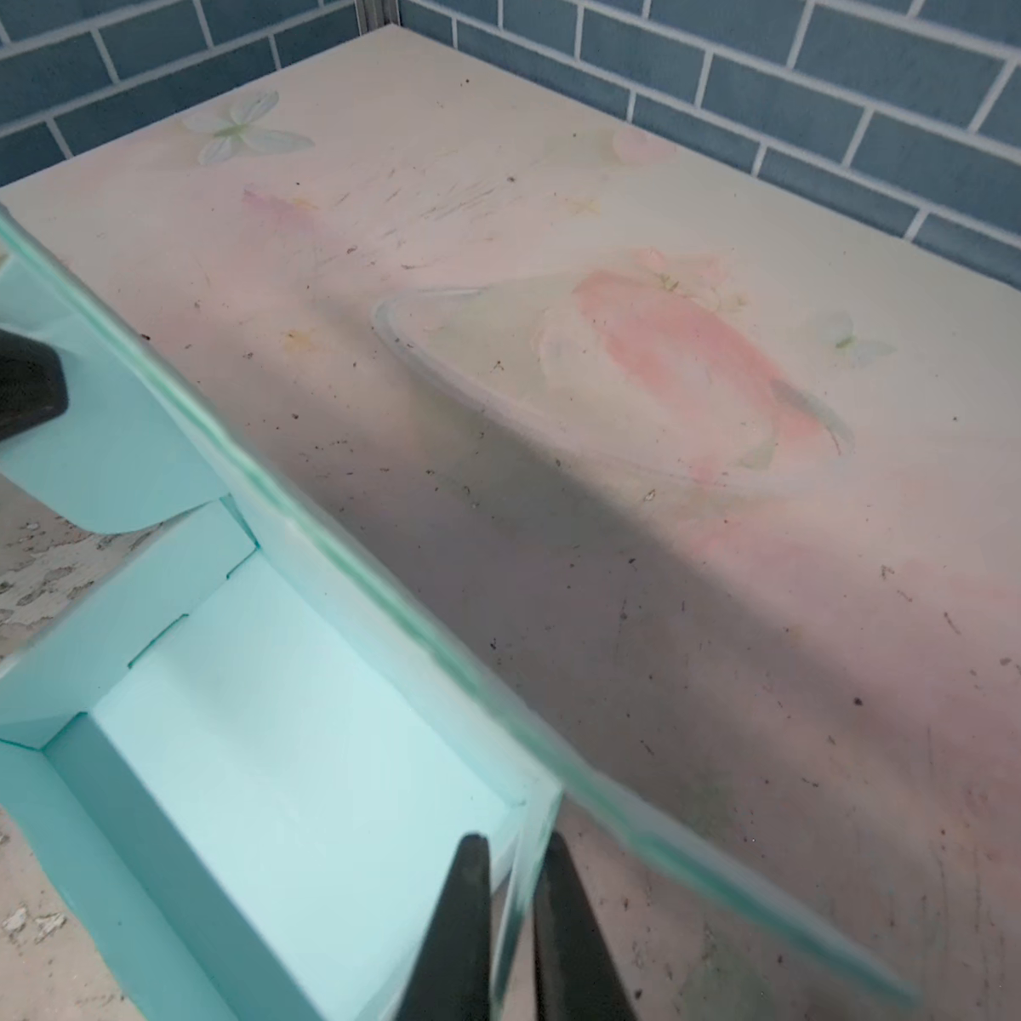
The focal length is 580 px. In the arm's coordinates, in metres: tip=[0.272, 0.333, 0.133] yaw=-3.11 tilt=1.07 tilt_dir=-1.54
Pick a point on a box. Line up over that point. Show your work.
Box: at (292, 751)
Going straight down, the gripper lands at: (501, 913)
Gap right in the picture ≈ -0.077 m
Gap up in the picture ≈ 0.047 m
Picture right, in the arm's axes = (cos(yaw), sin(yaw)) = (cos(-3.11), sin(-3.11)) = (-1.000, -0.032)
Picture up, in the arm's axes = (-sin(yaw), cos(yaw)) = (0.032, -1.000)
Move = gap right × picture right + gap up × picture up = -0.077 × (-1.000, -0.032) + 0.047 × (0.032, -1.000) = (0.079, -0.045) m
Target = tip + move = (0.272, 0.333) + (0.079, -0.045) = (0.351, 0.288) m
Distance to move = √(0.079² + (-0.045)²) = 0.091 m
Already lined up (within 0.02 m)? 0.091 ≥ 0.02, so no
